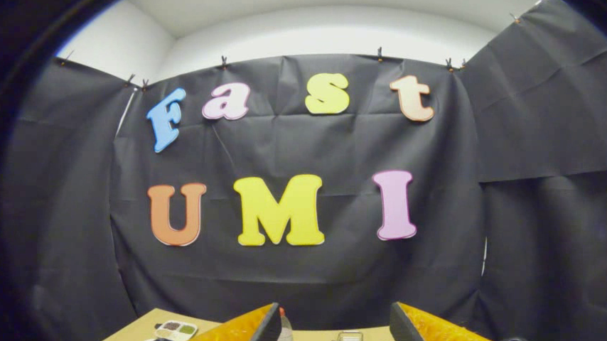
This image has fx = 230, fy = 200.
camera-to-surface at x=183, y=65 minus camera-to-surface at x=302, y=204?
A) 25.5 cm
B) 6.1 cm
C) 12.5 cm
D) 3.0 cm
A) 25.5 cm

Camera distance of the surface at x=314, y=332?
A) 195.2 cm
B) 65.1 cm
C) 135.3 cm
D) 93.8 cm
B) 65.1 cm

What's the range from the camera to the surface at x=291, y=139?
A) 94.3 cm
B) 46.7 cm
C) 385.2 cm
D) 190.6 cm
A) 94.3 cm

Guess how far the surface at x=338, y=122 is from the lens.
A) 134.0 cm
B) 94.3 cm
B) 94.3 cm

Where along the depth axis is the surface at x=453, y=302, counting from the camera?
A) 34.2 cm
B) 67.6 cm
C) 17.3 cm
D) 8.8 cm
B) 67.6 cm

